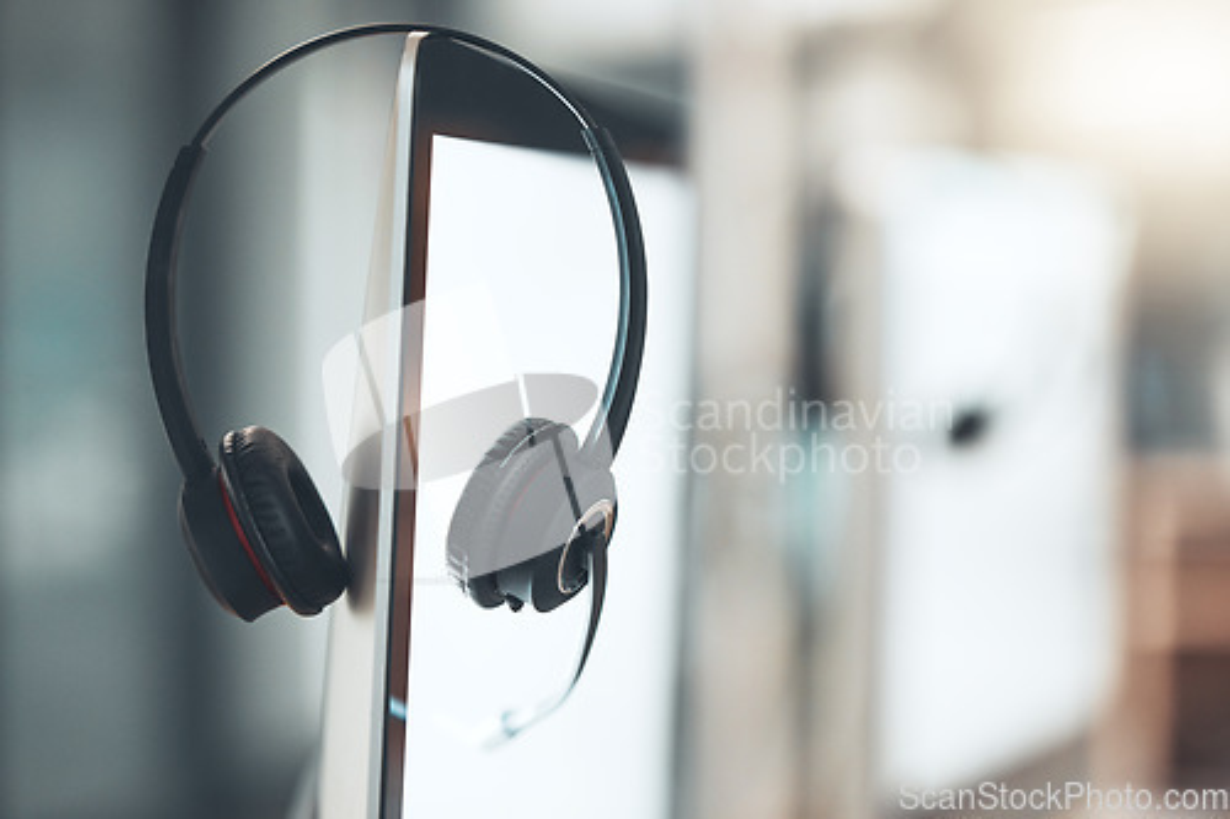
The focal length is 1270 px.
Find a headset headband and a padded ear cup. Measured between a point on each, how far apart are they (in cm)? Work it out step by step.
Headset headband: at (175, 220), depth ≈ 41.2 cm
Padded ear cup: at (520, 515), depth ≈ 38.3 cm
Offset across the image ≈ 14.8 cm
Depth offset = 41.2 - 38.3 = 2.9 cm
Total distance = sqrt(offset across the image^2 + depth offset^2) = sqrt(14.8^2 + 2.9^2) = 15.1 cm
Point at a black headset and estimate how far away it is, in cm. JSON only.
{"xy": [500, 500], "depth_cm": 38.6}
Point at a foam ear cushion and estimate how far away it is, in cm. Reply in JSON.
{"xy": [284, 517], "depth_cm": 37.6}
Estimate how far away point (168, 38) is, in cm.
50.9
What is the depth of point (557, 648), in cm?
51.4
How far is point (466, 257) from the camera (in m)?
0.48
